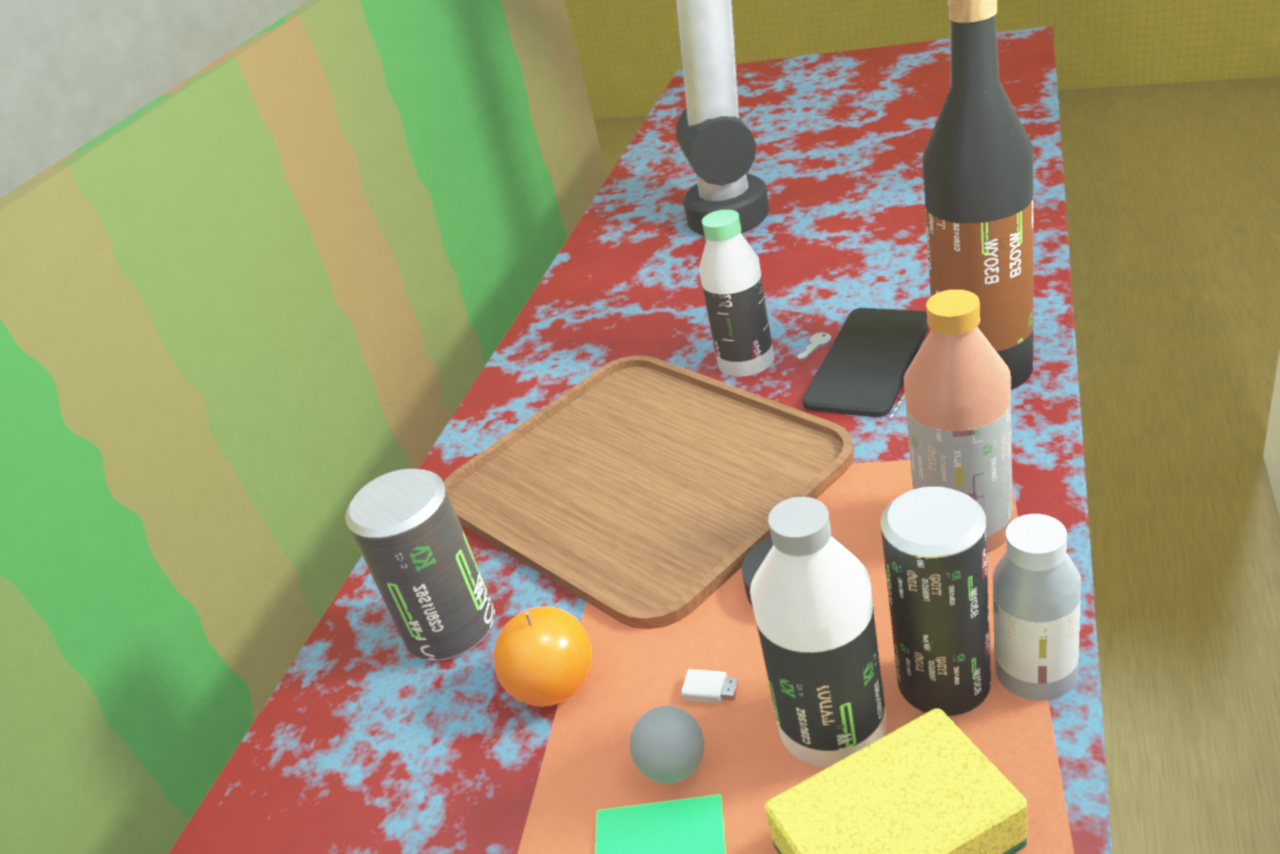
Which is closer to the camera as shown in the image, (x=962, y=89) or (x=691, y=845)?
(x=691, y=845)

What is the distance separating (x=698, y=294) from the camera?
1081 mm

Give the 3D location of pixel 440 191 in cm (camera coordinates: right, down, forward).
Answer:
(-23.5, -27.8, 128.4)

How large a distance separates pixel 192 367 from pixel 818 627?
597 millimetres

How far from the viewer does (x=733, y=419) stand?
894 millimetres

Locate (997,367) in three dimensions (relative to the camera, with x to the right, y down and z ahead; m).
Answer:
(0.215, -0.036, 0.655)

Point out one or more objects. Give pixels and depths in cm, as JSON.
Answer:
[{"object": "bottle", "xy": [818, 637], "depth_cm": 55.1}, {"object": "can", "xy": [421, 563], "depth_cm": 69.2}]

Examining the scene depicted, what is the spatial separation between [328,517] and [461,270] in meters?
0.391

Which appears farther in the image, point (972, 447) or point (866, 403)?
point (866, 403)

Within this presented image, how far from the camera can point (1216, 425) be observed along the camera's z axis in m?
1.882

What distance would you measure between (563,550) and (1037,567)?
1.164 ft

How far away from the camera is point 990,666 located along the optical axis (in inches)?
24.44

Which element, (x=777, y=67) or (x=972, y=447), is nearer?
(x=972, y=447)

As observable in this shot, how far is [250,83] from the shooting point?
969 millimetres

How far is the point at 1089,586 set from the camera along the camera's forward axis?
2.230ft

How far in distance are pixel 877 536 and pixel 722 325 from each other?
0.252 meters

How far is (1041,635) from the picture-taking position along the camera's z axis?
0.589m

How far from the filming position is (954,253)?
2.602ft
